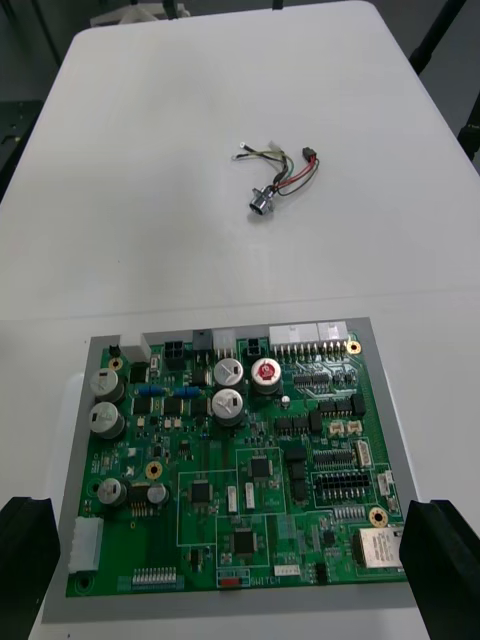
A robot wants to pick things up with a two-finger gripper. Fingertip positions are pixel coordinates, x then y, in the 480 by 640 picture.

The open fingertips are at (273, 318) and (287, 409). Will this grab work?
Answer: No

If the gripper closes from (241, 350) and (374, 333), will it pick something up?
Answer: No

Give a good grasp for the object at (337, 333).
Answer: [[320, 296], [343, 381]]

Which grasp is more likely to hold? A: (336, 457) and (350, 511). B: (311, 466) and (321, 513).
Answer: A

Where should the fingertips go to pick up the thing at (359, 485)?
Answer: [[342, 457], [352, 511]]

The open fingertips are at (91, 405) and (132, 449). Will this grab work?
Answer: No

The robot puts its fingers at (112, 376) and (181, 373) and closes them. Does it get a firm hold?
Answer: No

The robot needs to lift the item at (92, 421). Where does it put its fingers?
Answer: [[74, 428], [147, 418]]

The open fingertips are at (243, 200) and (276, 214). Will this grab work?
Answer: Yes

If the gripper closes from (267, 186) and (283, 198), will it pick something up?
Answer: Yes

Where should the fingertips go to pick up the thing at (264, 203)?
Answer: [[262, 182], [296, 194]]

